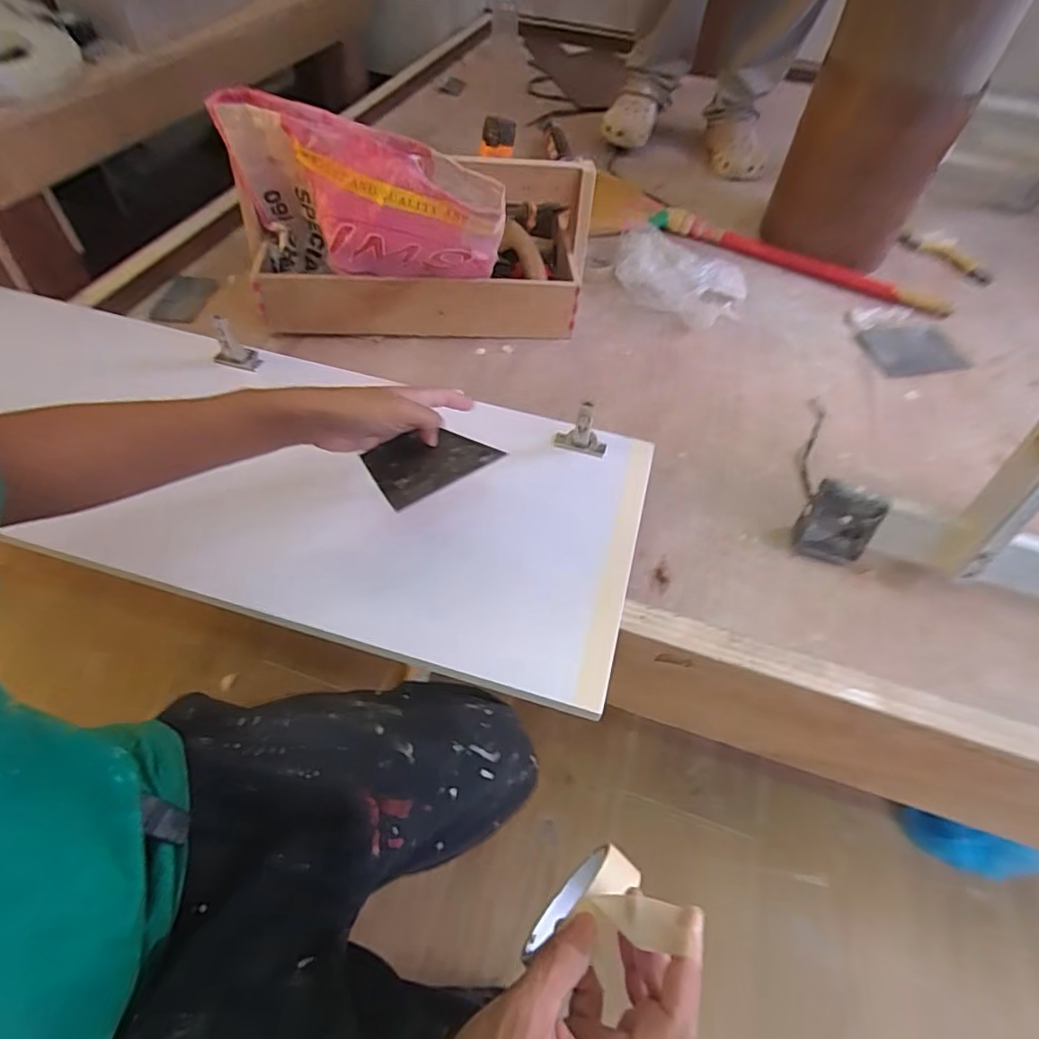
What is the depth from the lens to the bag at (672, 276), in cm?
100.8
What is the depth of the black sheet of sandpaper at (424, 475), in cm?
53.0
